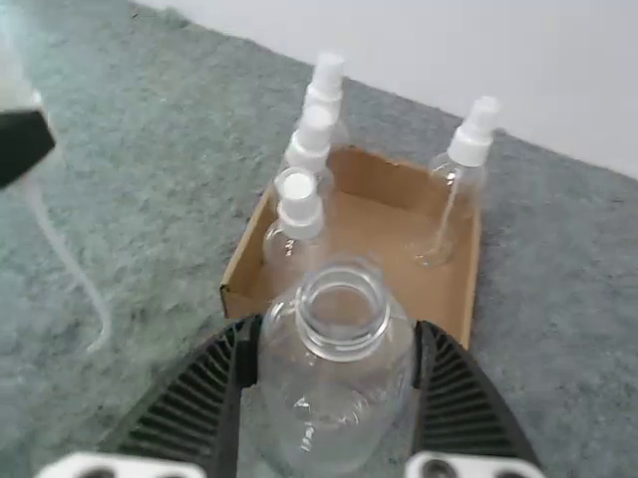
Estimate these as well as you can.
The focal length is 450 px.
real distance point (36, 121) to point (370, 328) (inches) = 4.6
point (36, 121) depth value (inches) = 5.4
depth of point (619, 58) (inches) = 17.3
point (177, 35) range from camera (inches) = 22.2
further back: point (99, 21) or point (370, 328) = point (99, 21)
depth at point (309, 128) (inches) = 10.6
